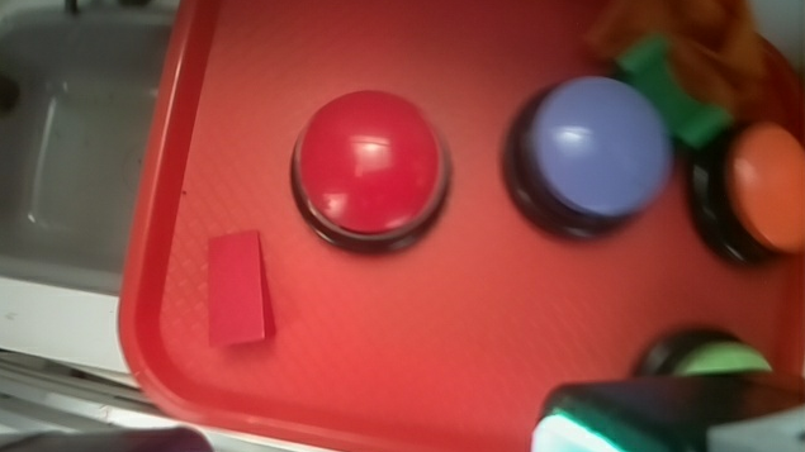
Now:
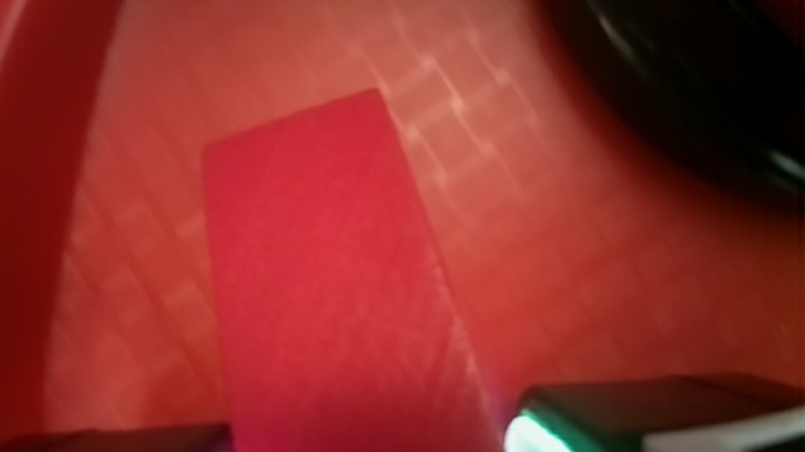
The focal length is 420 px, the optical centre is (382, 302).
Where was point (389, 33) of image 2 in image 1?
[259, 212]
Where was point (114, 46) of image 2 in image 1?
[179, 212]
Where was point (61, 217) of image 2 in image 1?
[165, 263]
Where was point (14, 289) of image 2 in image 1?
[153, 284]
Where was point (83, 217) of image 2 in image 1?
[172, 263]
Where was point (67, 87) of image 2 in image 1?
[167, 227]
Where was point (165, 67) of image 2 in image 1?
[196, 220]
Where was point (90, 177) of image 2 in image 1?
[174, 252]
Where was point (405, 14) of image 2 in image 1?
[263, 207]
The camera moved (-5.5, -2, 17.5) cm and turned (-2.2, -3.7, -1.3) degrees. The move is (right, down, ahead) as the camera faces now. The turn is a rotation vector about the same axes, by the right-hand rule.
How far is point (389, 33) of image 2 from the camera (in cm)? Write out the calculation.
In image 1: (259, 212)
Lens distortion: too large to triangulate
Depth ≈ 6.3 cm
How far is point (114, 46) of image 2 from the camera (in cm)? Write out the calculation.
In image 1: (179, 212)
Lens distortion: too large to triangulate
Depth ≈ 6.5 cm
